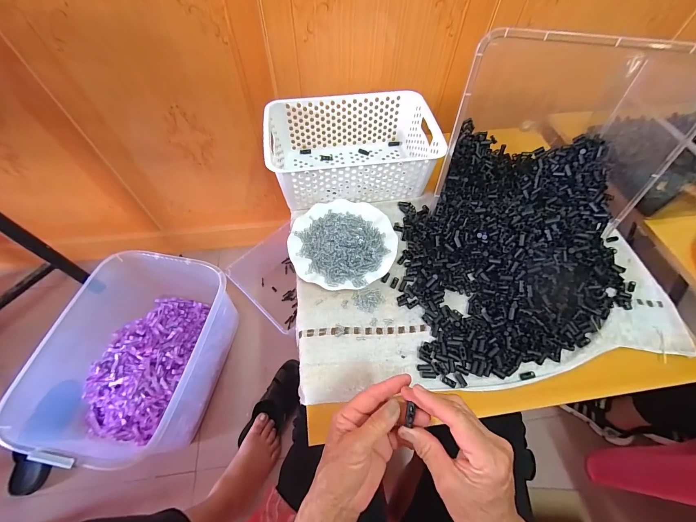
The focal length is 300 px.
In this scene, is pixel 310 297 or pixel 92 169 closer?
pixel 310 297

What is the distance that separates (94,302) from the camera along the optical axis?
3.024 feet

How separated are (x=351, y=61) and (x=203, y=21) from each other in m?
0.282

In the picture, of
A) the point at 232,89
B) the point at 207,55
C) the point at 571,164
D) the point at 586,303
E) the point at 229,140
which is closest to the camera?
the point at 586,303

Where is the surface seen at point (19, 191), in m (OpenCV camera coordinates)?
(-0.867, -0.183, 0.795)

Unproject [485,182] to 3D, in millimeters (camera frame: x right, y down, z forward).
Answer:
(250, -142, 549)

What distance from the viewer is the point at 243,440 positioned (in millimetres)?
763

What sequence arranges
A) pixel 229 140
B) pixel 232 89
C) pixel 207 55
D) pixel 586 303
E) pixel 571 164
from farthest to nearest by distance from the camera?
pixel 229 140 > pixel 232 89 > pixel 207 55 > pixel 571 164 > pixel 586 303

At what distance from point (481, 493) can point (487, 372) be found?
7.58 inches

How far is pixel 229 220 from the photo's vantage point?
1007mm

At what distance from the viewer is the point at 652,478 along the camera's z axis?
25.32 inches

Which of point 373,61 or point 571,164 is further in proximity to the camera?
point 373,61

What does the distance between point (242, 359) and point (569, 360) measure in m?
0.831

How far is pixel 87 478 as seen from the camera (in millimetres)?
733

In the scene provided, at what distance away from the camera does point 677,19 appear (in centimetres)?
64.0

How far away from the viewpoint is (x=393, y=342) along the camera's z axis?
451 millimetres

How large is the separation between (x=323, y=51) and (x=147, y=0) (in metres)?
0.308

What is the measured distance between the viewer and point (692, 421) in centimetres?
74.6

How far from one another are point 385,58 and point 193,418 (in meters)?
0.978

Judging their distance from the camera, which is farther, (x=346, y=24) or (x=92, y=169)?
(x=92, y=169)

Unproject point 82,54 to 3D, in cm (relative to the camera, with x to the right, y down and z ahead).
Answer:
(-49.6, -38.7, 56.2)

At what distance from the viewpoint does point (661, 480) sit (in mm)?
630

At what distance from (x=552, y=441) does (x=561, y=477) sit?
8.3 centimetres
